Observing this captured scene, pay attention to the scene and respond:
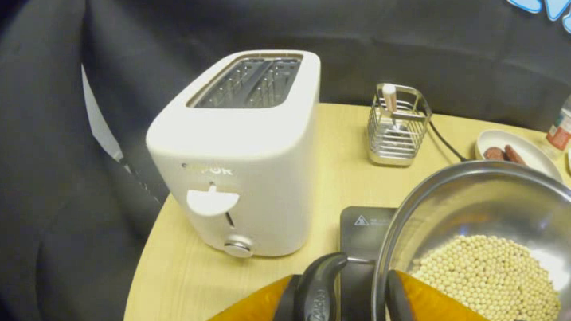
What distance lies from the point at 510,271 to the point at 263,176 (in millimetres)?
254

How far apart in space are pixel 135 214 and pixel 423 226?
26.68 inches

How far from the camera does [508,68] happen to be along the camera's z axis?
1.272ft

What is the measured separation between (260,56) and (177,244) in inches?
11.35

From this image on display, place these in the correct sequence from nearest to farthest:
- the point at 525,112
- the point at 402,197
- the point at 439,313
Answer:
the point at 439,313
the point at 402,197
the point at 525,112

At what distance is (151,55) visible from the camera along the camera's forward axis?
45.9 centimetres

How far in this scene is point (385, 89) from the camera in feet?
0.872

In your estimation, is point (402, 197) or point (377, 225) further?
point (402, 197)

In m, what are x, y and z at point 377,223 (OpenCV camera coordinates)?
(0.093, 0.074, 0.242)

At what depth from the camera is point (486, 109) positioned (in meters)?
0.483

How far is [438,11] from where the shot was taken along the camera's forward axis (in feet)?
1.153

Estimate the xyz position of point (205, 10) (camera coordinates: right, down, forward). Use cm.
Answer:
(-17.1, -32.2, 39.6)

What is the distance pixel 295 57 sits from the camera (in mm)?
305

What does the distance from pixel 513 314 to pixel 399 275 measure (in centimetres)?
15.3

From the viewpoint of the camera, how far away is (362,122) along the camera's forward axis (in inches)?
19.01

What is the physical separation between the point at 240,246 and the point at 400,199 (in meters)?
0.232

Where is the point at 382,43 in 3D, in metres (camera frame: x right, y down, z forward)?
(0.178, -0.266, 0.426)

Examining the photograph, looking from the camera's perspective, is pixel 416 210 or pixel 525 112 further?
pixel 525 112

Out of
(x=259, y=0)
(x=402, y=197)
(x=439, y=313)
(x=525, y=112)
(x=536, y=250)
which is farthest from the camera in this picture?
(x=525, y=112)

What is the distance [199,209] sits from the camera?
0.167 meters

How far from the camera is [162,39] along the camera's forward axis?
0.436m

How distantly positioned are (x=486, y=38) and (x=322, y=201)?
52.3 centimetres

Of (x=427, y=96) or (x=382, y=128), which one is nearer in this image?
(x=382, y=128)
